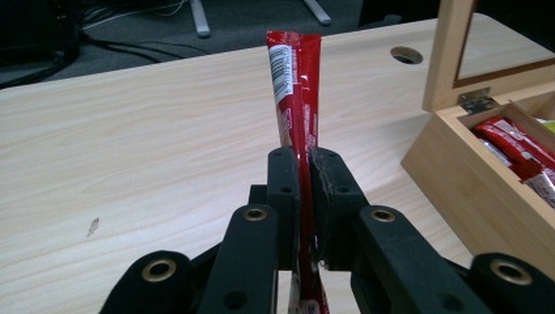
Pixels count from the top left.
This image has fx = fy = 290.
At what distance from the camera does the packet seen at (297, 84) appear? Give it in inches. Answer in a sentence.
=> The packet seen at (297, 84) sits about 4.5 inches away.
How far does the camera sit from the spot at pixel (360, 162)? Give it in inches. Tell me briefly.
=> Estimated at 11.7 inches.
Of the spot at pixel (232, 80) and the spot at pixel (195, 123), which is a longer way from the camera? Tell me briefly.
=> The spot at pixel (232, 80), I'd say.
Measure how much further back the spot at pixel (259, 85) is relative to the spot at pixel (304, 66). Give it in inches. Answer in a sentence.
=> Depth difference is 9.8 inches.
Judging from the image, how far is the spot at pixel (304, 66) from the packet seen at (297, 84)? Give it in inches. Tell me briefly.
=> Close to 0.4 inches.
